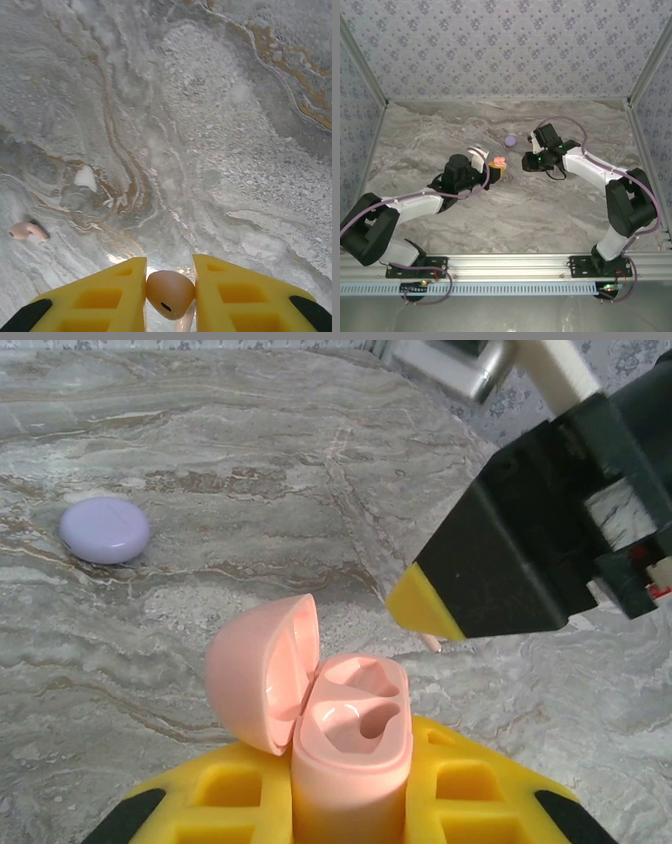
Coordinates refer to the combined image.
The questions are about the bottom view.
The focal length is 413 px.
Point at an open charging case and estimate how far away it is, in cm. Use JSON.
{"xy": [352, 743], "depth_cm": 6.8}
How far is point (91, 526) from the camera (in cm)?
24.6
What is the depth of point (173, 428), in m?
0.358
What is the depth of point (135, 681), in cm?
21.7
